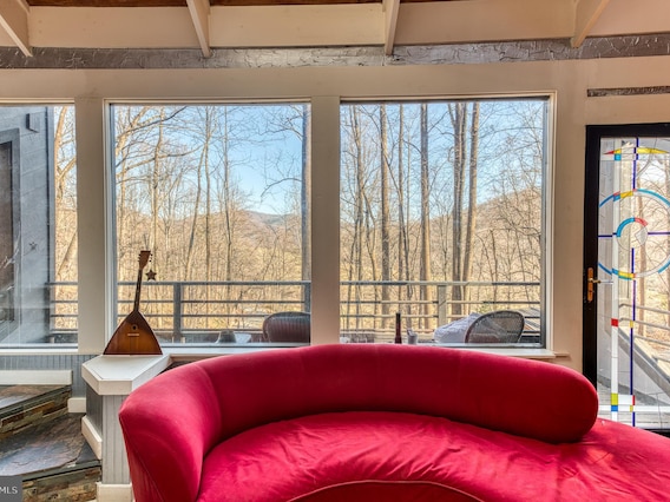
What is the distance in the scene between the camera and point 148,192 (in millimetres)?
2238

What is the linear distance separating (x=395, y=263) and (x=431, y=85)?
1.14 m

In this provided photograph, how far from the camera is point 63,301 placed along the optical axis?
2251 millimetres

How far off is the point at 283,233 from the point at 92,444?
1.58 meters

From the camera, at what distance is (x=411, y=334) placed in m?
2.36

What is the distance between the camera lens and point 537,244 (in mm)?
2310

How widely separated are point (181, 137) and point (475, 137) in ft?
6.32

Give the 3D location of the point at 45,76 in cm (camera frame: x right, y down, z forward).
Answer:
(-183, -111, 210)

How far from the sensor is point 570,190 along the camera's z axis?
2.20 m

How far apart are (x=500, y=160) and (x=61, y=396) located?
3165 millimetres

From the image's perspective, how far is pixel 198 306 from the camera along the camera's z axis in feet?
7.59

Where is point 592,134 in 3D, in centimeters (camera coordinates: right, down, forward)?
(157, -71, 220)

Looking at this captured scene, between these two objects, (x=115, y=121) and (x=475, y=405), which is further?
(x=115, y=121)

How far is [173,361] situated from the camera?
217 cm

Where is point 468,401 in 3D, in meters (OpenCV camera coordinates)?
(0.67, 0.76, 1.78)

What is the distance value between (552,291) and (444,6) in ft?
6.20

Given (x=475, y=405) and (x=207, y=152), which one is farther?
(x=207, y=152)

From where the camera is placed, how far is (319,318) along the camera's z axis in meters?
2.24

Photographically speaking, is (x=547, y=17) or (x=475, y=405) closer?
(x=475, y=405)

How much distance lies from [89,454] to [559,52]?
11.6 ft

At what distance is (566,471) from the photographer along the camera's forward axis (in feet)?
4.54
